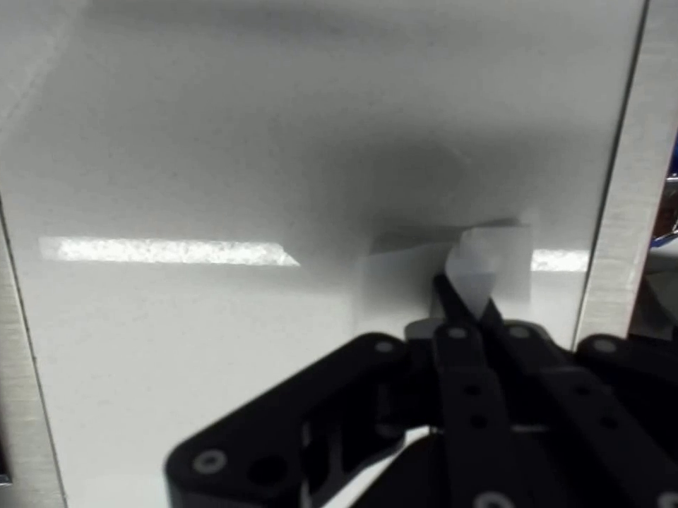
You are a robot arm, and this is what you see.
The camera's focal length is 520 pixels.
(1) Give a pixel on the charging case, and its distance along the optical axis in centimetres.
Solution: I can't tell, because I don't see any charging case.
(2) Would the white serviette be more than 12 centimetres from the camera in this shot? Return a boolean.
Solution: true
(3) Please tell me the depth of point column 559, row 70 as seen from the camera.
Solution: 14.5 centimetres from the camera.
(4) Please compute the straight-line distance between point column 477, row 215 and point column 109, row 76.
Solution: ~11.4 centimetres
